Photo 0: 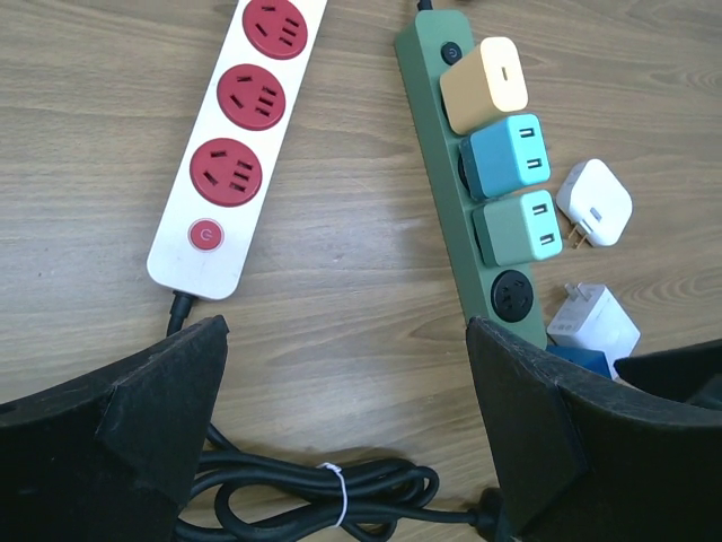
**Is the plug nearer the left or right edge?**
right

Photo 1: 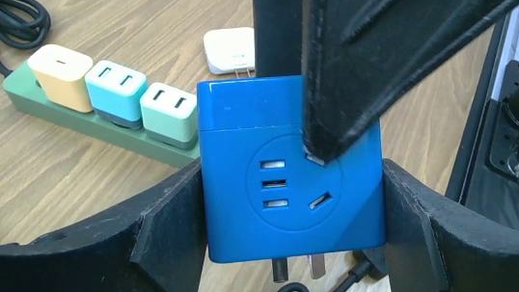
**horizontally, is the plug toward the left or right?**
left

